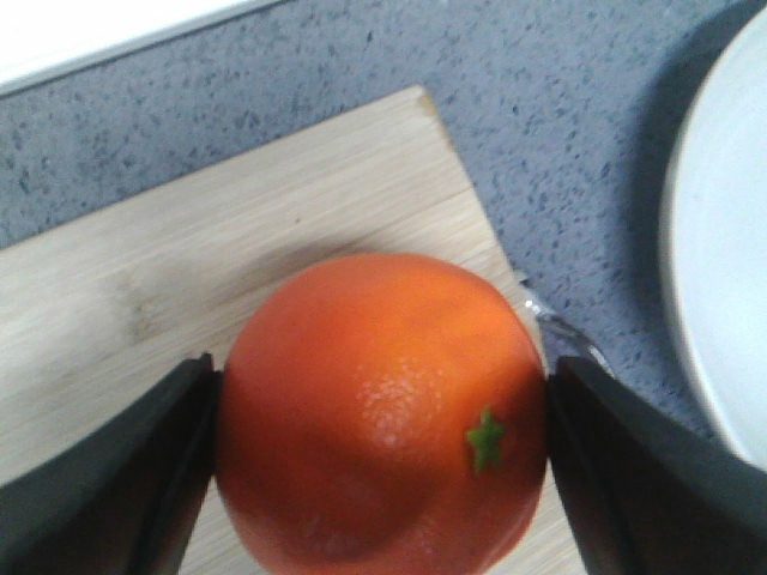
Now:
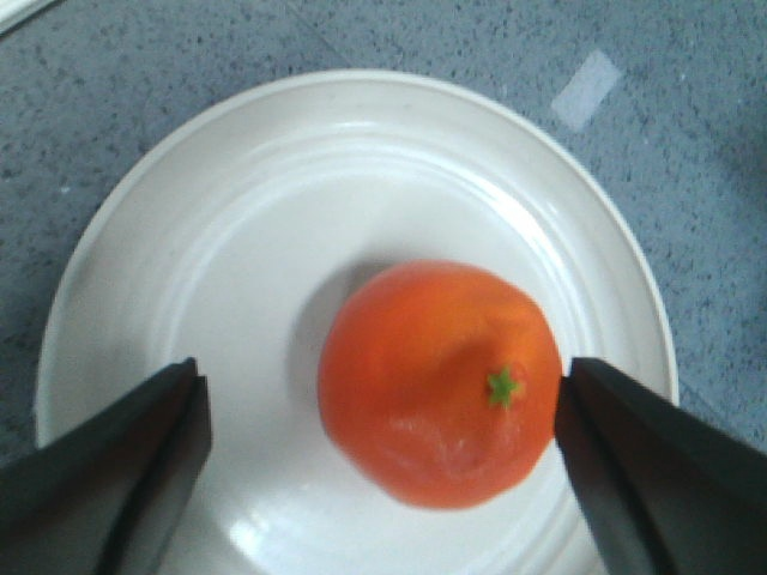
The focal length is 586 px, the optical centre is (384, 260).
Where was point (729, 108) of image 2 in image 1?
out of view
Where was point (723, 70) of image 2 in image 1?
out of view
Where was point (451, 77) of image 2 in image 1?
out of view
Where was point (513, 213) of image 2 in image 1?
out of view
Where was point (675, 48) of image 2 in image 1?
out of view
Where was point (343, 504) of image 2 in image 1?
out of view
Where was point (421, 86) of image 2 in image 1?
out of view
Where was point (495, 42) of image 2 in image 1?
out of view
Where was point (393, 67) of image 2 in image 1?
out of view
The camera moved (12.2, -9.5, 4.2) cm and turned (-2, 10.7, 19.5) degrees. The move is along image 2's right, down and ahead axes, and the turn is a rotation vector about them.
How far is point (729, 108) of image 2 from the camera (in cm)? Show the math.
Match in image 1: out of view, so can't triangulate
Depth by eye ~ 28.2 cm
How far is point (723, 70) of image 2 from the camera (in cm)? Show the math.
Match in image 1: out of view, so can't triangulate
Depth by eye ~ 28.6 cm
